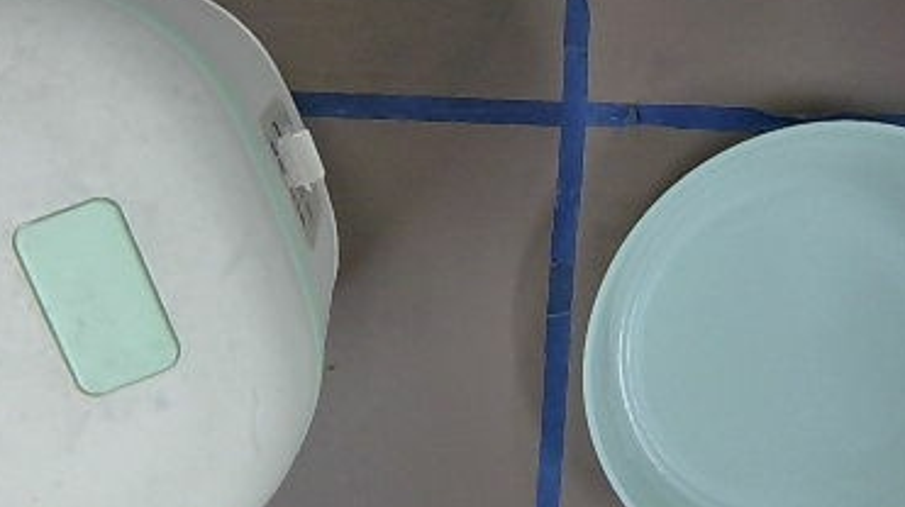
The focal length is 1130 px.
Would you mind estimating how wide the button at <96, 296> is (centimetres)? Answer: Approximately 2.6 centimetres
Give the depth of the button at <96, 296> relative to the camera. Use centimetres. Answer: Approximately 26.6 centimetres
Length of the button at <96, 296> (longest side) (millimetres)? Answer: Approximately 46 millimetres
